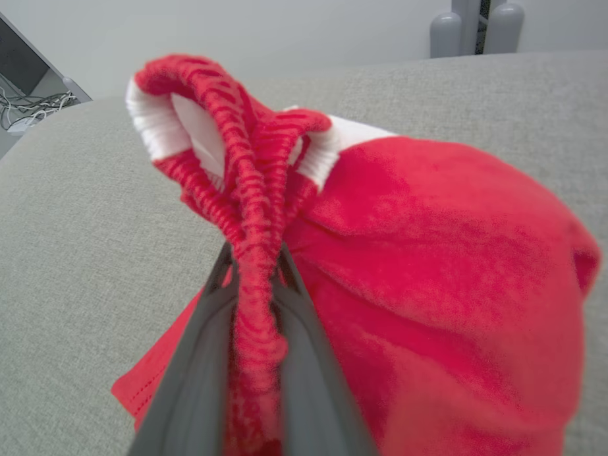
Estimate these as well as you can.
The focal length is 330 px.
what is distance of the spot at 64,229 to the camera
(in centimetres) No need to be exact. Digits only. 25
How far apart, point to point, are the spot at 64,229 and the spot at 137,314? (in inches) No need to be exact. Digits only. 5
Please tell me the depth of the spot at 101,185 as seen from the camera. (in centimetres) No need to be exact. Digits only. 27
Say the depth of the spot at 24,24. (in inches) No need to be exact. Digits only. 27
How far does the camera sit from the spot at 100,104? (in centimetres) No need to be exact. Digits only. 39
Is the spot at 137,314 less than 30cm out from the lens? Yes.
